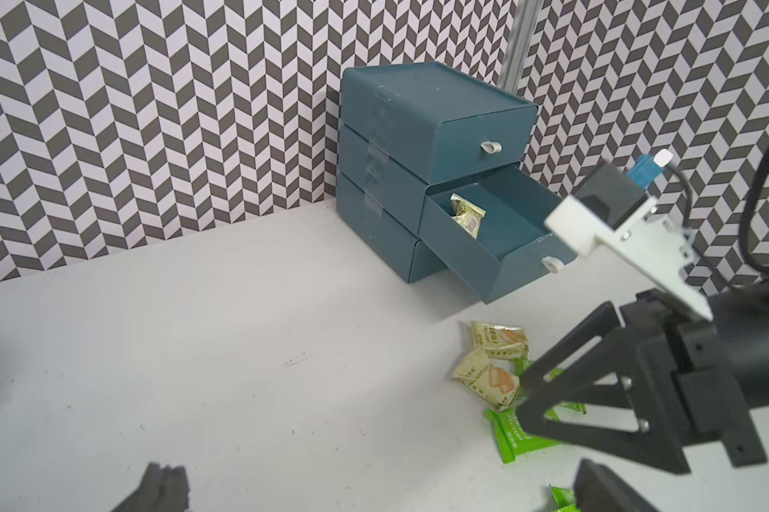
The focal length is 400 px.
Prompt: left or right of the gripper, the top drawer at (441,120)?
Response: My answer: right.

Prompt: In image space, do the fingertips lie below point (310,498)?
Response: No.

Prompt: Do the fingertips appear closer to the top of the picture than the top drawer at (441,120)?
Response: No.

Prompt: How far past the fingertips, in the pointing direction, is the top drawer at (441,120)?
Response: It's 16.2 inches.

